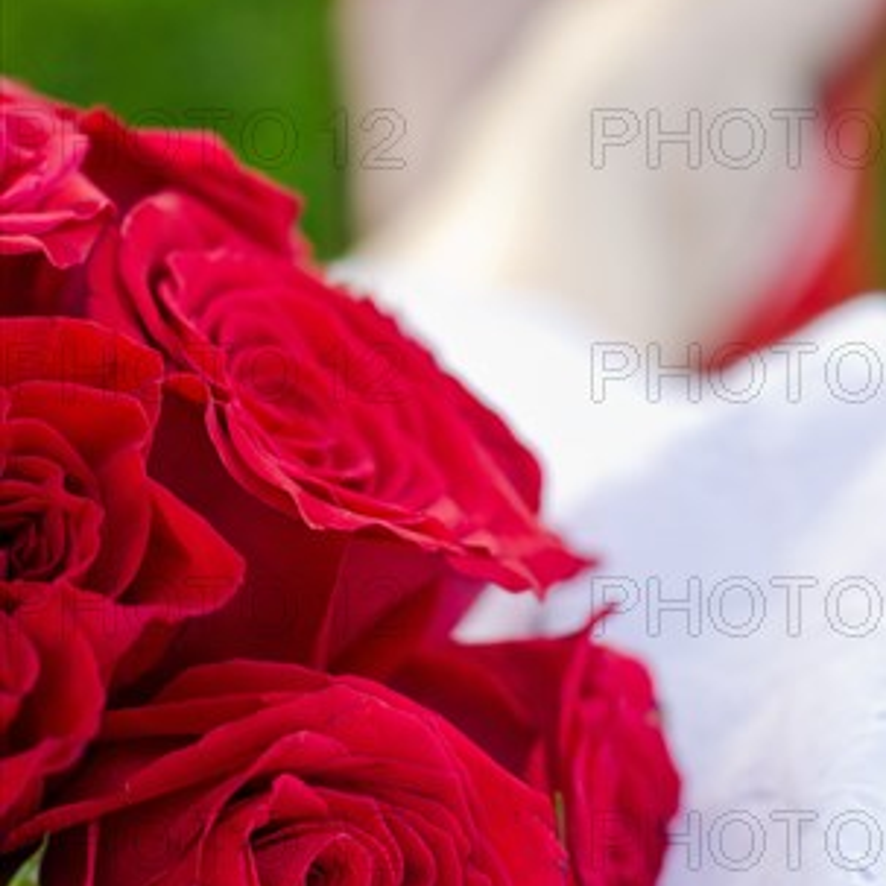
[request] Could you estimate how far the red rose at [334, 460] is from the camera in mm? Reply in plain English.
[reply] 473 mm, roughly.
[request] how wide would u say the red rose at [334, 460] is
(Unit: mm) Reply in plain English.
[reply] 65 mm wide.
